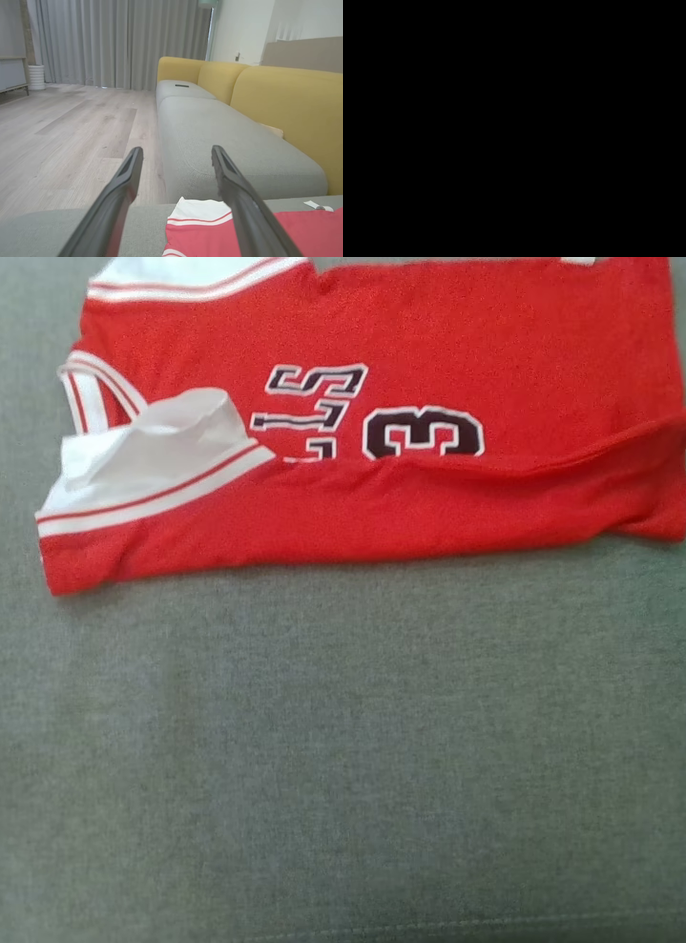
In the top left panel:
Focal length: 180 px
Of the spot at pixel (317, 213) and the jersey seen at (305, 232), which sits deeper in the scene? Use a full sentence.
Between the spot at pixel (317, 213) and the jersey seen at (305, 232), the one lying at greater depth is the spot at pixel (317, 213).
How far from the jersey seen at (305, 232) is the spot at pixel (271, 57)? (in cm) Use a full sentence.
The direct distance between the spot at pixel (271, 57) and the jersey seen at (305, 232) works out to 162.9 cm.
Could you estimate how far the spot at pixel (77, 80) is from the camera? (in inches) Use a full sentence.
The camera is separated from the spot at pixel (77, 80) by 134.6 in.
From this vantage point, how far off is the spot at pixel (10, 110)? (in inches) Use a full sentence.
In camera coordinates, the spot at pixel (10, 110) has a depth of 71.3 in.
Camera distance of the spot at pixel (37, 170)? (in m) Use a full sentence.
The distance between the lens and the spot at pixel (37, 170) is 0.961 m.
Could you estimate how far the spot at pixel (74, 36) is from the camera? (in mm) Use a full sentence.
The spot at pixel (74, 36) is at a depth of 3157 mm.
